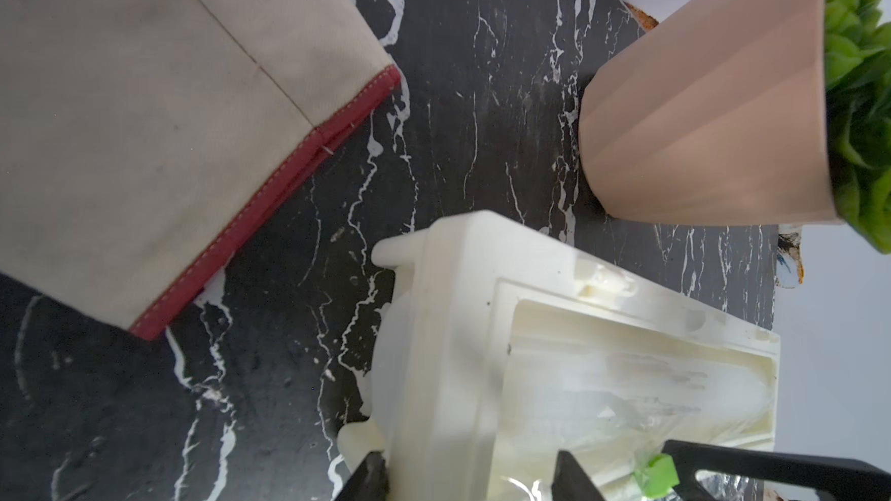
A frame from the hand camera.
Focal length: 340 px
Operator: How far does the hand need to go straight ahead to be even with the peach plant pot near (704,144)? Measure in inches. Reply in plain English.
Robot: About 4.5 in.
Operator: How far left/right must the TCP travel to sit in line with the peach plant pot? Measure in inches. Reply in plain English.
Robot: Just about 4.5 in right.
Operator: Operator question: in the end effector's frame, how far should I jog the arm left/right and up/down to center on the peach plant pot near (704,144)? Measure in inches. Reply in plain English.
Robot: The gripper should go 4.5 in right and 2.7 in up.
